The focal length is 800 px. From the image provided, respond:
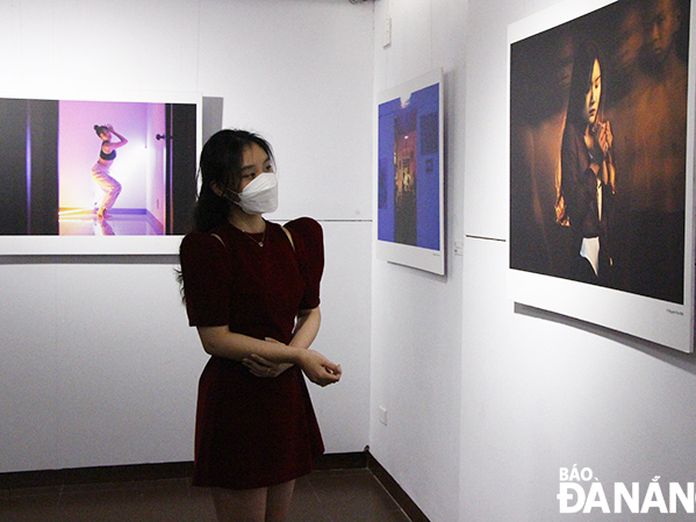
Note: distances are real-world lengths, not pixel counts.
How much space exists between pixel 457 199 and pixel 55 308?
98.6 inches

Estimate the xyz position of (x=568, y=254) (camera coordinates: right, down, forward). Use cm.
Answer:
(63, -2, 230)

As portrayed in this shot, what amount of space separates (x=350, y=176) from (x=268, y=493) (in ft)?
9.16

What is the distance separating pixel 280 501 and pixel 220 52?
121 inches

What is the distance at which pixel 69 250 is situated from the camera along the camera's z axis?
4.55m

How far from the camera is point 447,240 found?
3600 mm

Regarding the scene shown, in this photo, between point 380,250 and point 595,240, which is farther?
point 380,250

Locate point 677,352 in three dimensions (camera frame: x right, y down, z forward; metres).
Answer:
(0.76, 0.21, 1.85)

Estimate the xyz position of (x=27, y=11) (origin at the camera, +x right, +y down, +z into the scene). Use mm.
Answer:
(-1801, -1403, 4487)

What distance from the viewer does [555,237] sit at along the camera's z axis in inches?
93.1

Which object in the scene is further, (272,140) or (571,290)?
(272,140)

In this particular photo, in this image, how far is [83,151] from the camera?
4546mm

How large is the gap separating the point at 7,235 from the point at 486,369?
9.52 feet

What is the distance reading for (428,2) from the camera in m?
3.82

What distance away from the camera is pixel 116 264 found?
4.66 m

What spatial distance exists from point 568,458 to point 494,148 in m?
1.12

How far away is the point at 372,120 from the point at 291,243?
252 centimetres

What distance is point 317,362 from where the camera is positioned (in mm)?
2285

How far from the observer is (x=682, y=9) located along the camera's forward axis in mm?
1762

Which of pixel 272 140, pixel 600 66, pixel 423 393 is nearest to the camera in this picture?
pixel 600 66

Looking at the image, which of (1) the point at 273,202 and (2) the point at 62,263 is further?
(2) the point at 62,263

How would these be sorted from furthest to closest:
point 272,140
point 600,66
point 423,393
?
point 272,140, point 423,393, point 600,66

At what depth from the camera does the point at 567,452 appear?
2.37 m
